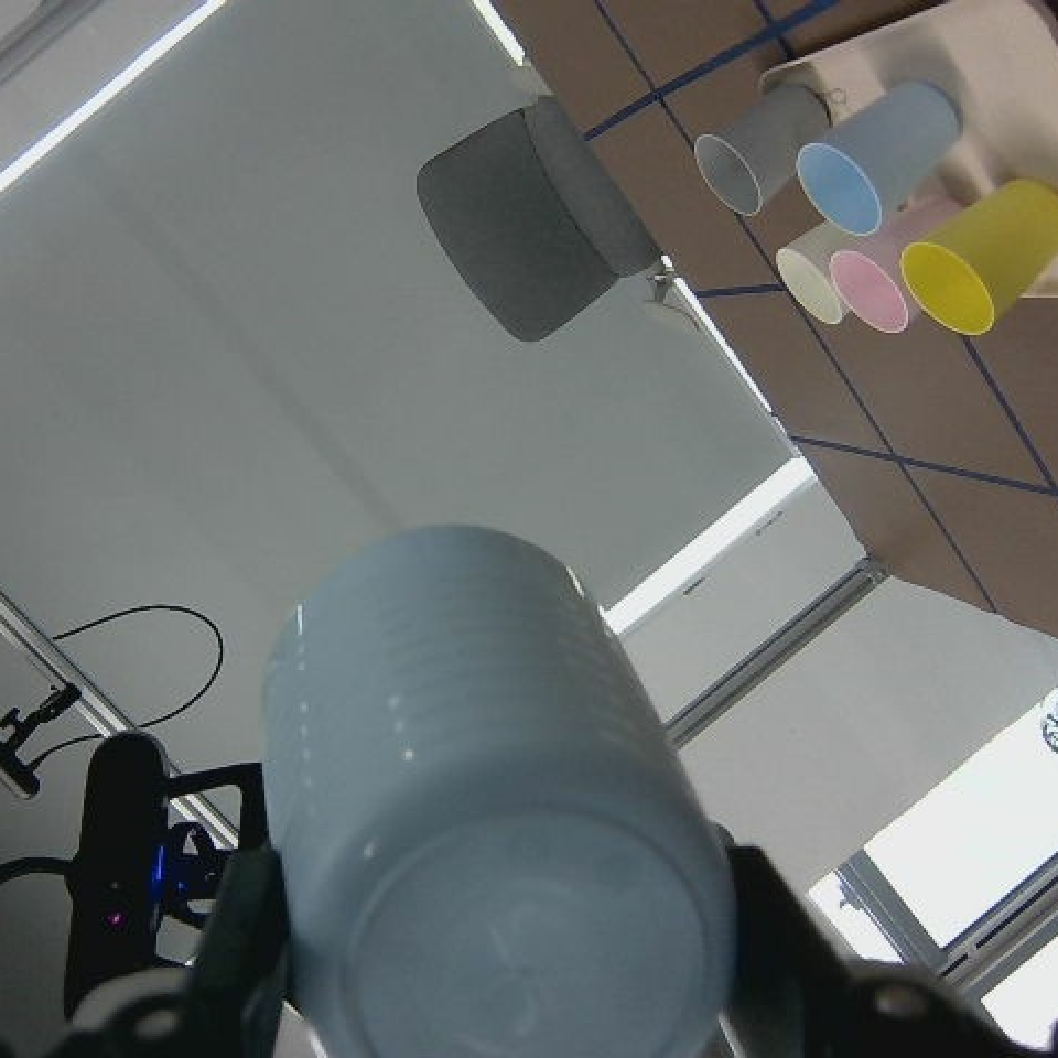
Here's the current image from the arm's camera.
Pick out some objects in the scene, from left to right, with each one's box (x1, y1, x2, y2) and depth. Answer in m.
- gray cup: [264, 527, 734, 1058], 0.128 m
- gray chair: [417, 97, 661, 342], 2.016 m
- gray cup: [694, 84, 829, 216], 0.796 m
- white cup: [776, 220, 860, 324], 0.830 m
- pink cup: [829, 196, 961, 333], 0.762 m

